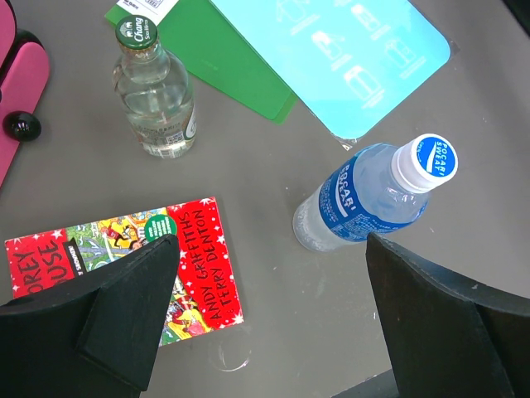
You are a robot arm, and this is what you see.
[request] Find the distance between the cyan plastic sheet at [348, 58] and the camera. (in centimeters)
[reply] 43.7
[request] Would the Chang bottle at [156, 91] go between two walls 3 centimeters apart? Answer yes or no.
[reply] No.
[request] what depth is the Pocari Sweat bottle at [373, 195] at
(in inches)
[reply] 8.3
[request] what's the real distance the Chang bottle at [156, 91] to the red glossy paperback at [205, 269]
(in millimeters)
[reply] 172
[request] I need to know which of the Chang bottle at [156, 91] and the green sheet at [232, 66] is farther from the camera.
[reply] green sheet
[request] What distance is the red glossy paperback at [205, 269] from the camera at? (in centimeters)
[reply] 32.3
